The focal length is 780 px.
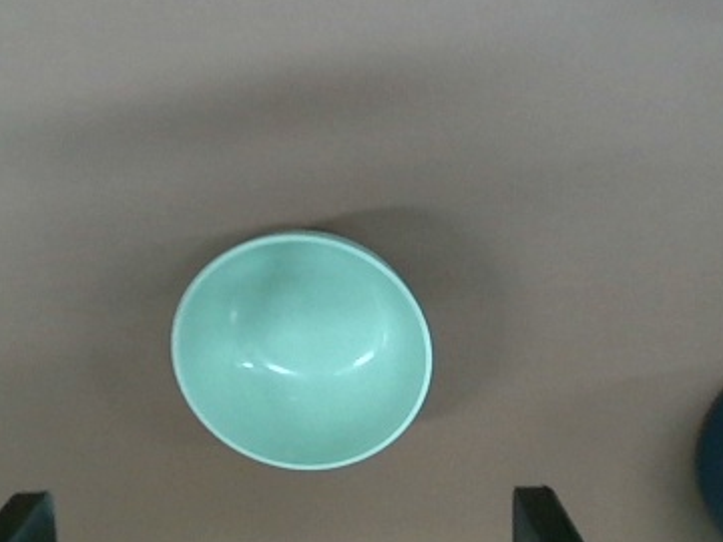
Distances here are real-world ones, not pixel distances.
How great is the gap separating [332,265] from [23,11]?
0.699ft

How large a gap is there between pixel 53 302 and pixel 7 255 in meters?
0.038

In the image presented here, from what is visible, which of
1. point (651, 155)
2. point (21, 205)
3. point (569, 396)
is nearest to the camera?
point (651, 155)

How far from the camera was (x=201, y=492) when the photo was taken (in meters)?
0.500

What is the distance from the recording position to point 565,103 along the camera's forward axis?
0.397 metres

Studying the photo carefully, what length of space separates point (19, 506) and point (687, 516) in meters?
0.448

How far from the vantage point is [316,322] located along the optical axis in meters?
0.451

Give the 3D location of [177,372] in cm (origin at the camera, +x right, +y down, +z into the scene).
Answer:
(-9.8, 5.3, 41.6)

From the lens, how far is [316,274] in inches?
17.24

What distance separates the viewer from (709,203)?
0.414 m

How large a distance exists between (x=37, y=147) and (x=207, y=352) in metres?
0.148

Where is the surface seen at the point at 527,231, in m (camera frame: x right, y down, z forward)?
(0.090, -0.022, 0.425)

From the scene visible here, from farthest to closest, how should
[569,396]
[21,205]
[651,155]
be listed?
[569,396] > [21,205] > [651,155]

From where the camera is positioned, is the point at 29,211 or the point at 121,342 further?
the point at 121,342

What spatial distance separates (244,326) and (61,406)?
0.132 m

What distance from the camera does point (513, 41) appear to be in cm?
38.7

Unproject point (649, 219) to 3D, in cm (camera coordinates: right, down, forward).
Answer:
(15.4, -2.8, 41.9)

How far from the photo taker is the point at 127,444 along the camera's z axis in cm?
48.9

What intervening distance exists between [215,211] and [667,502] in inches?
12.71

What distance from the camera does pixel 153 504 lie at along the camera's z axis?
50.5cm

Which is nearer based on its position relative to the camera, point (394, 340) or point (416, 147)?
point (416, 147)

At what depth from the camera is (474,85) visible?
39.6 cm
